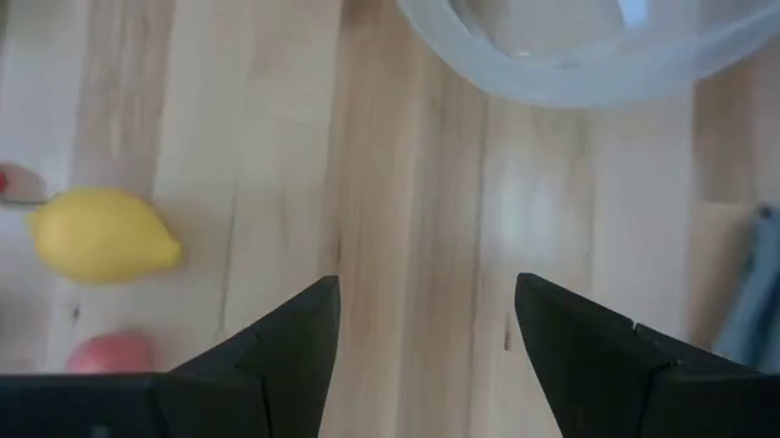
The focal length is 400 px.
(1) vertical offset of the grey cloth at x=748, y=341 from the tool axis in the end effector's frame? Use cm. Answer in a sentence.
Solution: In the gripper's own frame, the vertical correction needed to align with the grey cloth at x=748, y=341 is 5.4 centimeters down.
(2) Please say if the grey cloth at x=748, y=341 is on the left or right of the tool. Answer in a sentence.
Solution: In this image, the grey cloth at x=748, y=341 sits on the gripper's right.
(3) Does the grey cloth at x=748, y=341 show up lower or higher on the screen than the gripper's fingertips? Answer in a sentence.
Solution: The grey cloth at x=748, y=341 is lower in the camera image.
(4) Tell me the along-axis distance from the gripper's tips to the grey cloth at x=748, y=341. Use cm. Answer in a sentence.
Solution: Along the gripper's pointing direction, the grey cloth at x=748, y=341 lies ahead of the fingertips by 4.7 centimeters.
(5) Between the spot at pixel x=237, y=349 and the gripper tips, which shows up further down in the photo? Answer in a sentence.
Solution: The spot at pixel x=237, y=349 is further down in the photo.
